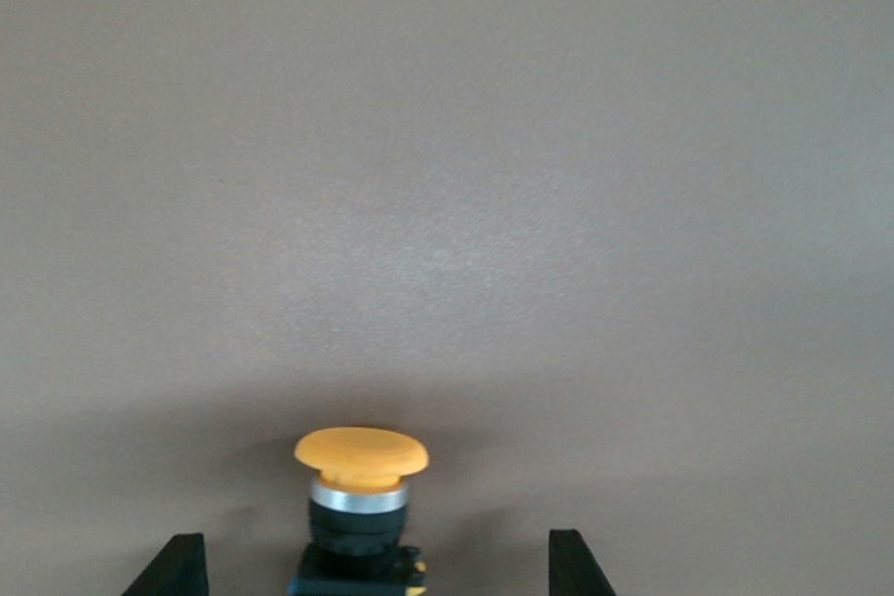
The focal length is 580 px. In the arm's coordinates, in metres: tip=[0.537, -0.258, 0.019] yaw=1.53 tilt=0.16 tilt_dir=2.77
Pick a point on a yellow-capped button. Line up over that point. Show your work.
Yellow-capped button: pixel (357, 459)
Spot straight below the gripper: (377, 541)
Offset right in the picture ≈ -0.005 m
Offset up in the picture ≈ 0.024 m
Picture right, in the arm's axes = (cos(yaw), sin(yaw)) = (cos(1.53), sin(1.53)) = (0.041, 0.999)
Picture up, in the arm's axes = (-sin(yaw), cos(yaw)) = (-0.999, 0.041)
Move = offset right * picture right + offset up * picture up = -0.005 * (0.041, 0.999) + 0.024 * (-0.999, 0.041) = (-0.024, -0.004) m
Target = tip + move = (0.537, -0.258) + (-0.024, -0.004) = (0.513, -0.262) m
Length of the move = sqrt((-0.024)^2 + (-0.004)^2) = 0.024 m
Lined up before the move (within 0.02 m)? 0.024 >= 0.02, so no
